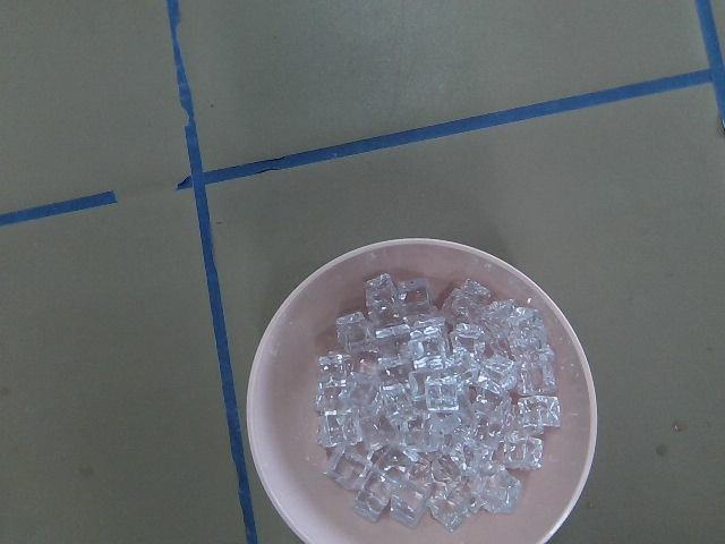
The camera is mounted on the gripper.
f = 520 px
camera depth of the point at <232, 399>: 0.421 meters
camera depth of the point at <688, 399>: 0.384 meters
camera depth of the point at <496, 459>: 0.352 meters
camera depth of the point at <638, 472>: 0.385 meters
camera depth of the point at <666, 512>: 0.382 meters
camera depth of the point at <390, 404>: 0.359 meters
